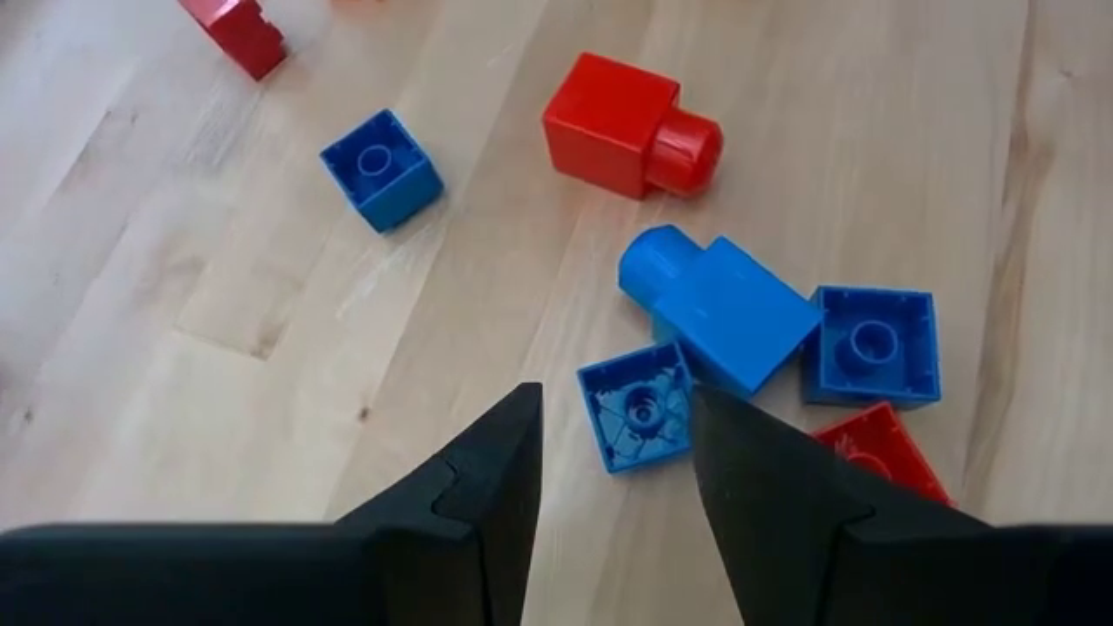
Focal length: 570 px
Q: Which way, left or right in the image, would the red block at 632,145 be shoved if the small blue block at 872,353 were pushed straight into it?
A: left
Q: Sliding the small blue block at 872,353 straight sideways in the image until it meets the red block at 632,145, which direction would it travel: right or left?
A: left
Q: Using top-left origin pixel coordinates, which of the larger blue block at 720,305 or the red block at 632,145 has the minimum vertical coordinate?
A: the red block
